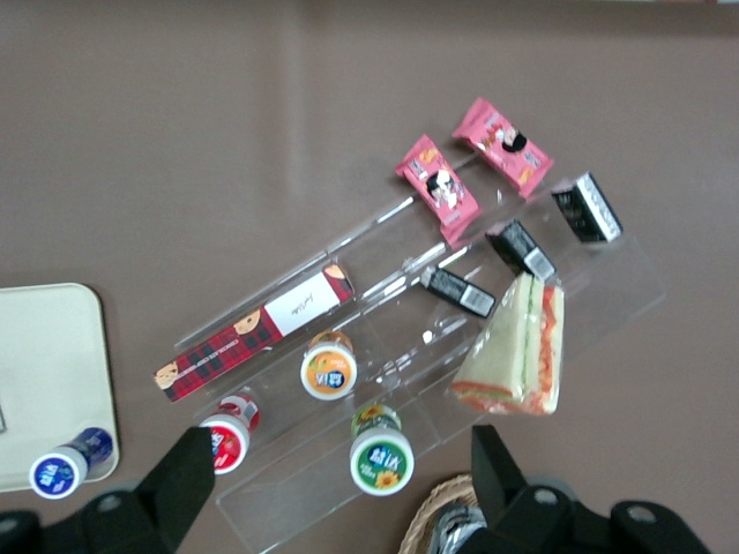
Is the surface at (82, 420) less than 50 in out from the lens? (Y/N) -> Y.
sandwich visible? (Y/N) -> Y.
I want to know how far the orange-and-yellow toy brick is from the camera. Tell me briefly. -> This photo doesn't show any orange-and-yellow toy brick.
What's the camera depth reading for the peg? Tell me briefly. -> This image doesn't seem to have a peg in it.
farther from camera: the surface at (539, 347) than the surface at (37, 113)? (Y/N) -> N.
